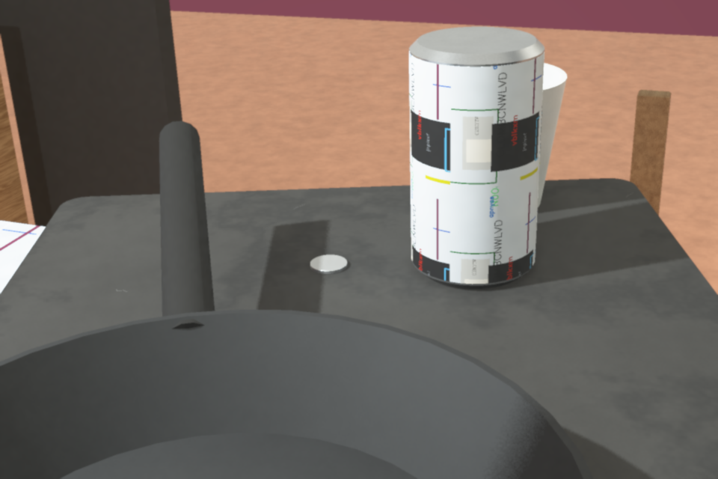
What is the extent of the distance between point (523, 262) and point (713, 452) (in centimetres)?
15.6

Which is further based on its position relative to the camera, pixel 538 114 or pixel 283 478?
pixel 538 114

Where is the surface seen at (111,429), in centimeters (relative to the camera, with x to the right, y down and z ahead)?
(-9.6, 7.4, 38.2)

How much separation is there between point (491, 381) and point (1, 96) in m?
1.740

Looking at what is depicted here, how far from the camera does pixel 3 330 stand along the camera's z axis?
0.483 m

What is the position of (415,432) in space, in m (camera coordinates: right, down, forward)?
(0.021, 0.072, 0.367)

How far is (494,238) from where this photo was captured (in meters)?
0.492

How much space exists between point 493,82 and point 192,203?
15.2cm

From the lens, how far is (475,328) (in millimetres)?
470

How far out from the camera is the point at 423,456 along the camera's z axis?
1.190 feet

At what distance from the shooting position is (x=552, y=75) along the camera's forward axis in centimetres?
59.3

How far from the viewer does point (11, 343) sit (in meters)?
0.472

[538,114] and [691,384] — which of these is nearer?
[691,384]

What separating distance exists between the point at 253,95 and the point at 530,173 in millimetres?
3361

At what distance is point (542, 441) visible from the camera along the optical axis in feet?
1.054

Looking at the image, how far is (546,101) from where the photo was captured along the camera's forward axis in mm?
557

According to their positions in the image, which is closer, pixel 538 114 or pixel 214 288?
pixel 538 114

